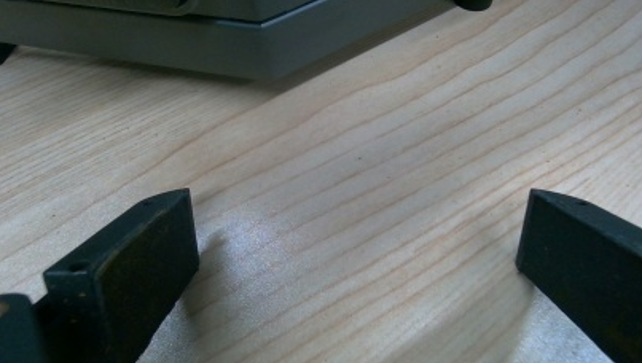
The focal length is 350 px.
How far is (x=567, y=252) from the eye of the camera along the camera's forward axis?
0.228ft

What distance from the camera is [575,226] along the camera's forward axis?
0.067 meters

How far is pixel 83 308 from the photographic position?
51mm

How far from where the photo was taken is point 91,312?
0.052 meters

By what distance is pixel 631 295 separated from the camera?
5.8cm

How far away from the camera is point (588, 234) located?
2.54 inches

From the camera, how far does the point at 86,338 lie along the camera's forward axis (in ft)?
0.173

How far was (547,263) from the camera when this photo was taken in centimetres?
7.5

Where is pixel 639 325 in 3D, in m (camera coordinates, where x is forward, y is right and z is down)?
(0.058, 0.054, 0.024)

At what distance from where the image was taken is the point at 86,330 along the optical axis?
52 mm
